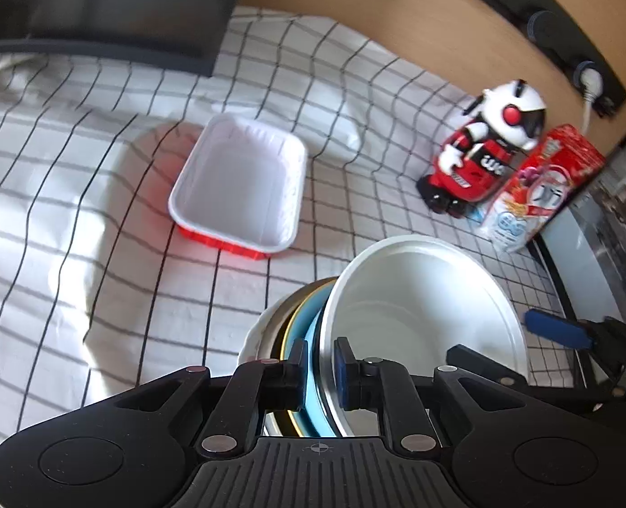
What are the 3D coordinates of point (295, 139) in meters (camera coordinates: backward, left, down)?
(-0.379, 0.020, -0.133)

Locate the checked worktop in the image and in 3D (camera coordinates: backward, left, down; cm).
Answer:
[68,218], at (-22.1, 19.7, -3.0)

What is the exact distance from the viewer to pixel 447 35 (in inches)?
14.73

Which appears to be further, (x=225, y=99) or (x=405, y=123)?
(x=405, y=123)

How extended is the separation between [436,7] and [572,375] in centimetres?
61.0

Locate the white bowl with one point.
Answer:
(425,308)

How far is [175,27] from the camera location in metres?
0.26

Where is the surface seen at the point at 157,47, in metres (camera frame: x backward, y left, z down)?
(-0.272, 0.158, -0.212)

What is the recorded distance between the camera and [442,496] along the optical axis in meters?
0.04

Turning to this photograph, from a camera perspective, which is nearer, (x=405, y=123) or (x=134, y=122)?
(x=134, y=122)

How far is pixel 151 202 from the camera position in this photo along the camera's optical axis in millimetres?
284

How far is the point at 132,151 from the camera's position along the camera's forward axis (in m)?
0.27

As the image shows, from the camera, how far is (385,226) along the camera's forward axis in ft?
1.38

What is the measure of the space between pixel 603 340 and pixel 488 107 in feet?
1.12

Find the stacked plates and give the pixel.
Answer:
(292, 327)

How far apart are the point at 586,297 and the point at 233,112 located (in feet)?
2.04

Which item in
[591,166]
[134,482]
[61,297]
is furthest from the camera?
[591,166]

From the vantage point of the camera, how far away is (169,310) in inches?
9.83

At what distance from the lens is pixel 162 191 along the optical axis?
0.982ft

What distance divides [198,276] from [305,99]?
26.5 cm
